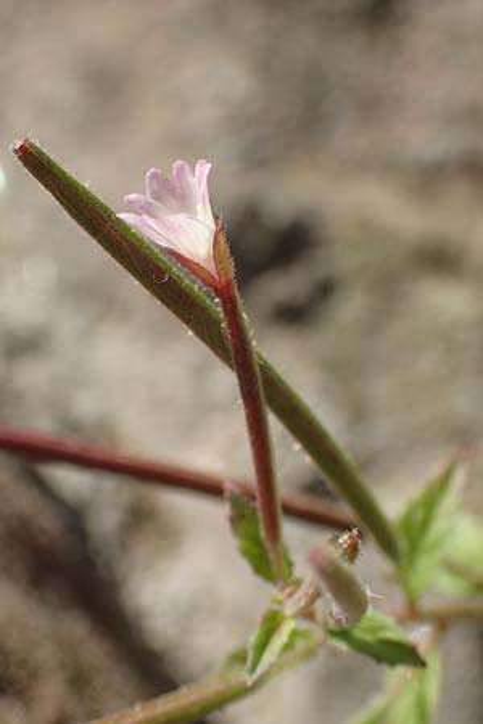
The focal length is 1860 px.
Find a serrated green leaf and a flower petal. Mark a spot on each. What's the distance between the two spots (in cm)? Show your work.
Serrated green leaf: pixel (427, 531), depth ≈ 17.8 cm
Flower petal: pixel (203, 192), depth ≈ 12.9 cm
Gap across the image ≈ 3.5 cm
Depth gap = 17.8 - 12.9 = 4.9 cm
Distance = √(gap across the image² + depth gap²) = √(3.5² + 4.9²) = 6.0 cm
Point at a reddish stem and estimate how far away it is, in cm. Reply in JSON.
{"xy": [255, 420], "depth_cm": 13.7}
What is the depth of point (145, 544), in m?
0.209
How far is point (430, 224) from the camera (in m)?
0.231
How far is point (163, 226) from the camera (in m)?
0.129
